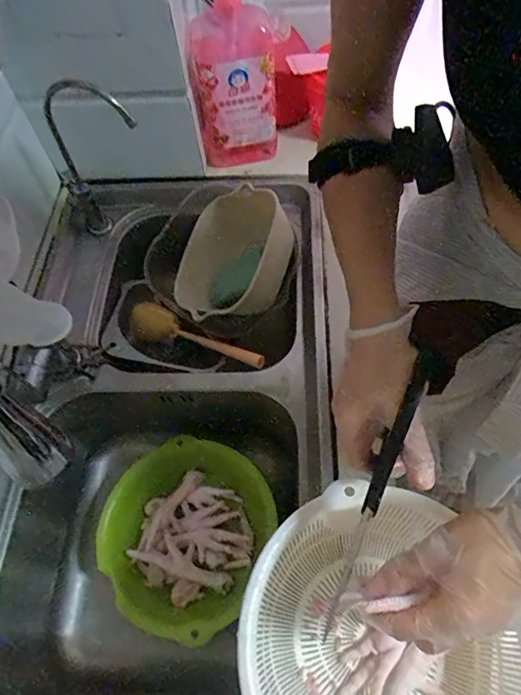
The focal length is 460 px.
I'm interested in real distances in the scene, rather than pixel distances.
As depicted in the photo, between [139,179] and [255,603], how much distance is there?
2.354 feet

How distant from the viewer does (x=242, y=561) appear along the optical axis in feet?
2.145

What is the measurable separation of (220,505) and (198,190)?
0.511 m

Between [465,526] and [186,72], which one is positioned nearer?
[465,526]

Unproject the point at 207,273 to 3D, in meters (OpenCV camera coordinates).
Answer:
(-0.087, -0.121, 0.763)

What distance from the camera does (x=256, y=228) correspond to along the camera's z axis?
2.507 feet

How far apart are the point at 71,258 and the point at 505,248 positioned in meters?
0.635

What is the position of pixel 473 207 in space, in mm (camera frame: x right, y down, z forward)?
(179, -118, 390)

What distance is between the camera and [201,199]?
0.773 m

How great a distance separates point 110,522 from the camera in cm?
64.5

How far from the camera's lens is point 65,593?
2.099 ft

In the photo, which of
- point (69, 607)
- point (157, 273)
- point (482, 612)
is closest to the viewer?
point (482, 612)

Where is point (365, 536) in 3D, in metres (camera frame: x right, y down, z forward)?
(0.109, 0.195, 0.479)

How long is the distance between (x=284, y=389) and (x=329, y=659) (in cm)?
30.0

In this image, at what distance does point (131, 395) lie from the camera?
63.0 cm

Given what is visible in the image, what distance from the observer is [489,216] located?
1.253 ft

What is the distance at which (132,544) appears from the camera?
2.167 feet

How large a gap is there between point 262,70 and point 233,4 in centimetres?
8.9

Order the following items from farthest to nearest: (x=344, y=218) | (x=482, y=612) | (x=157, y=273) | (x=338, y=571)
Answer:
(x=157, y=273), (x=338, y=571), (x=344, y=218), (x=482, y=612)

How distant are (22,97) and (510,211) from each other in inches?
27.59

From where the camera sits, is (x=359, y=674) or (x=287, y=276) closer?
(x=359, y=674)

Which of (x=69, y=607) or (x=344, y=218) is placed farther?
(x=69, y=607)

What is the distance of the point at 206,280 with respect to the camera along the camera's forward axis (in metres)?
0.765
